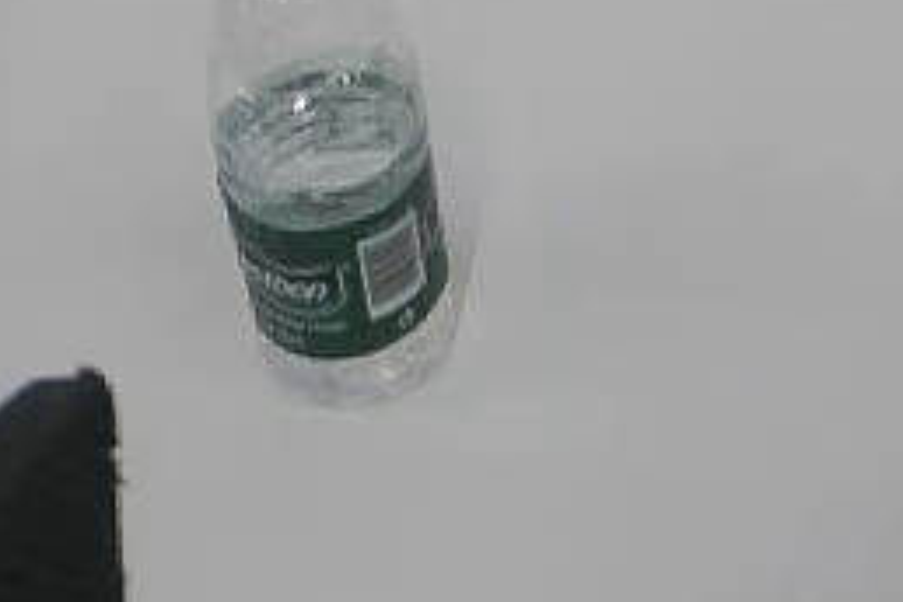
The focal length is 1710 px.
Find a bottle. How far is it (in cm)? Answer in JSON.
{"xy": [313, 64], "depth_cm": 46.4}
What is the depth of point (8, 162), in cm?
60.4
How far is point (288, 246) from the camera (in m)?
0.475
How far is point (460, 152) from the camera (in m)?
0.597
